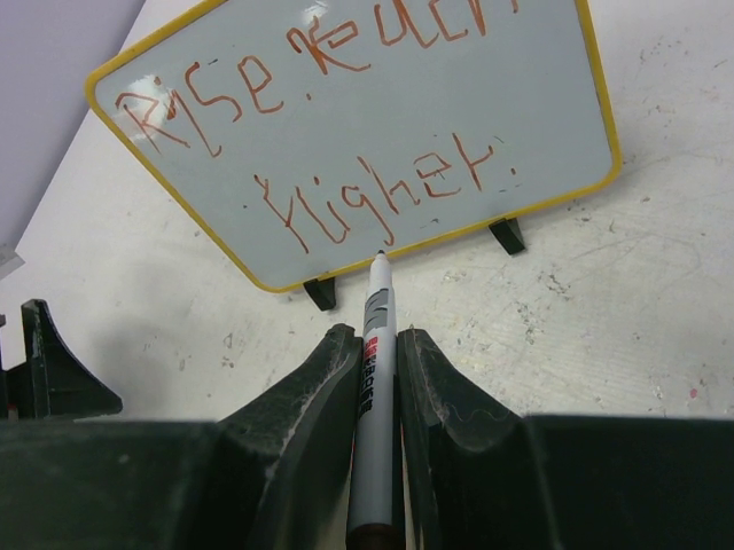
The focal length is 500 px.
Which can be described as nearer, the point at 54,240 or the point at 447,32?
the point at 447,32

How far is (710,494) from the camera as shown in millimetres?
29

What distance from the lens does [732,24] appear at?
1.124 ft

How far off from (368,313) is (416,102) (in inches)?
7.69

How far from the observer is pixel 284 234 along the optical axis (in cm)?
38.9

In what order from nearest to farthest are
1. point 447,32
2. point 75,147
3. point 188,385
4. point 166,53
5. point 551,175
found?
point 447,32 → point 166,53 → point 551,175 → point 188,385 → point 75,147

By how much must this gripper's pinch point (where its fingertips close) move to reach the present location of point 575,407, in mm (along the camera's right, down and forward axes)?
(128, 65, 158)

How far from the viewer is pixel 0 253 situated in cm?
43.6

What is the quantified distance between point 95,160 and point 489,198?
607 millimetres

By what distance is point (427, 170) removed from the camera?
0.335 m

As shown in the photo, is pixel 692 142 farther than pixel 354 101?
Yes

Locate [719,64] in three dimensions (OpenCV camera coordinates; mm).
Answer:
(250, -149, 337)

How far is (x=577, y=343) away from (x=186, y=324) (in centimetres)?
36.9

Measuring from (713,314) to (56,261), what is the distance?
28.63 inches

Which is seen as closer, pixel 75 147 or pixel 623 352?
pixel 623 352

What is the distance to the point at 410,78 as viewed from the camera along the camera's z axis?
0.293 metres

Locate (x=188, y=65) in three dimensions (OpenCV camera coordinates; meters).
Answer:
(-0.108, -0.127, 0.304)

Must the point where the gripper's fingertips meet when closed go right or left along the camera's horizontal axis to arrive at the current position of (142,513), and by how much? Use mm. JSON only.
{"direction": "left", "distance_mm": 17}

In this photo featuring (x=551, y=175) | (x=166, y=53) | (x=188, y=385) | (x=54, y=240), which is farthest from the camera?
(x=54, y=240)

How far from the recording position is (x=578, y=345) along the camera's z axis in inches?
12.54

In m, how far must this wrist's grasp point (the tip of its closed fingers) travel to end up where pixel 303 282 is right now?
0.281

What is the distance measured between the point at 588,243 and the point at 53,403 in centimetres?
43.5

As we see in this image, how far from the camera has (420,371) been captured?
0.329ft

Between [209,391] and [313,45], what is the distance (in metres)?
0.316

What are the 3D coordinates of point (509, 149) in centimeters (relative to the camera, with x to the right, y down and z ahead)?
(9.2, -8.1, 31.7)

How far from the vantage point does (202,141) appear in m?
0.339

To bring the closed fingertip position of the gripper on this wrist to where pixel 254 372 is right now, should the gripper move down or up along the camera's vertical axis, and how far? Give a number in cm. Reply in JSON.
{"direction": "down", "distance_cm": 6.8}
